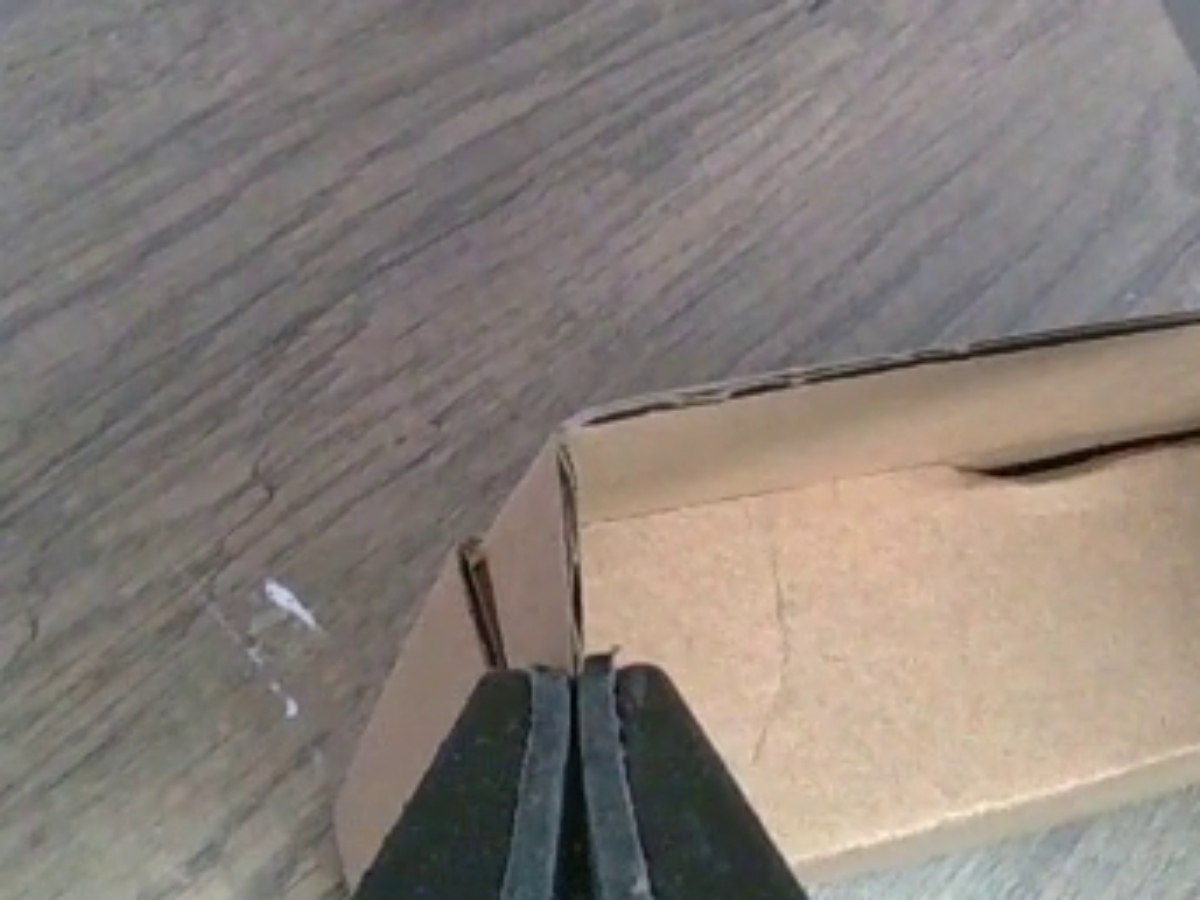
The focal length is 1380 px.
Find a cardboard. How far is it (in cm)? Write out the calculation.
Location: (991, 590)
Opposite edges: (948, 353), (1032, 826)
Apparent size = sqrt((1032 - 948)^2 + (826 - 353)^2) = 480 px
True size: about 4.2 cm
Distance = focal length * true size / apparent size = 1380 * 4.2 / 480 = 12.1 cm
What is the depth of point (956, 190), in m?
0.322
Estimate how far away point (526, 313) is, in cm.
27.9
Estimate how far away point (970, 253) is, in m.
0.314
